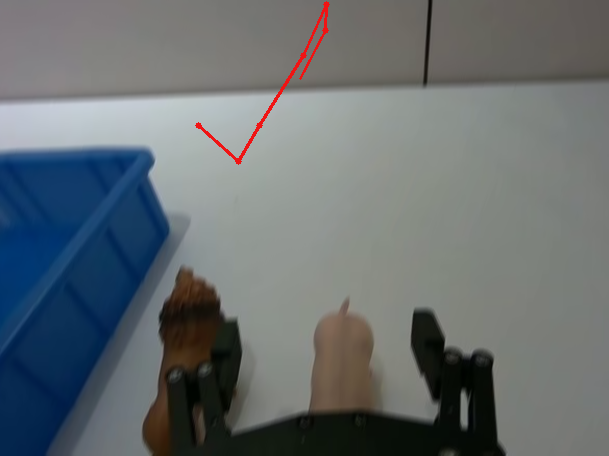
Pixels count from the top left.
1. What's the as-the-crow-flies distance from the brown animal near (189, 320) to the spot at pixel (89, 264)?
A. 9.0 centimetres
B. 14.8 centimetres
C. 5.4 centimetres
A.
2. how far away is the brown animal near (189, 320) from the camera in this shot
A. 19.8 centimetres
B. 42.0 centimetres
A.
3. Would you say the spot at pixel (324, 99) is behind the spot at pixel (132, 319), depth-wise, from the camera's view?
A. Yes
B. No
A.
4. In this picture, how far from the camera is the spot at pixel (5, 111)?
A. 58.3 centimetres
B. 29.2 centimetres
A.
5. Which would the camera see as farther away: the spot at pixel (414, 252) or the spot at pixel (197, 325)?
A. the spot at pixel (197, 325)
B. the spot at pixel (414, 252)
B.
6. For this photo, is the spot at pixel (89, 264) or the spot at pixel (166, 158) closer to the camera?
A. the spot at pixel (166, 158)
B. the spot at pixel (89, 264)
B.
